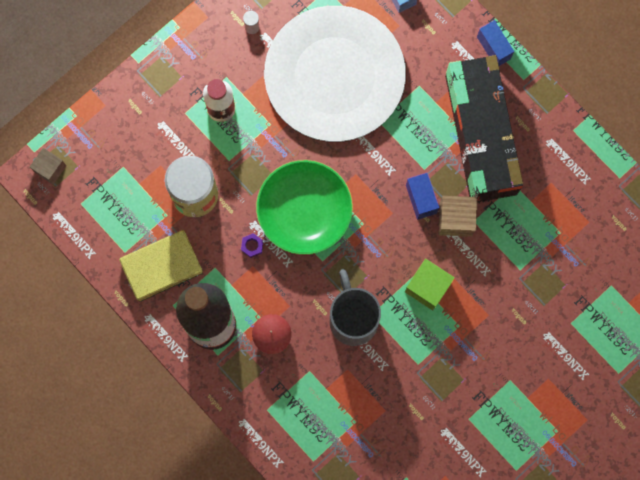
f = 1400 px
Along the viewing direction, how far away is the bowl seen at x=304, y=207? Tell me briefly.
It's roughly 2.20 meters from the lens.
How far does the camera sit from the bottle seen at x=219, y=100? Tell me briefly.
Somewhere near 2.14 meters.
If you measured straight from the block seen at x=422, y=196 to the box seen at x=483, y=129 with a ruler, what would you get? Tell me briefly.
0.14 meters or so.
